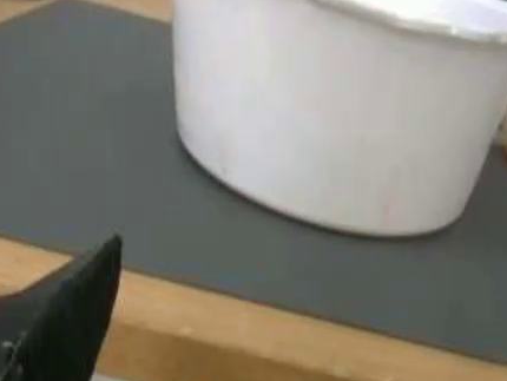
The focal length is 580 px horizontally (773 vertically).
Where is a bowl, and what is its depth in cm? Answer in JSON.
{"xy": [342, 117], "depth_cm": 27.5}
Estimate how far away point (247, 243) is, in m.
0.284
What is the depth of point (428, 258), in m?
0.310
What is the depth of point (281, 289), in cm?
26.0
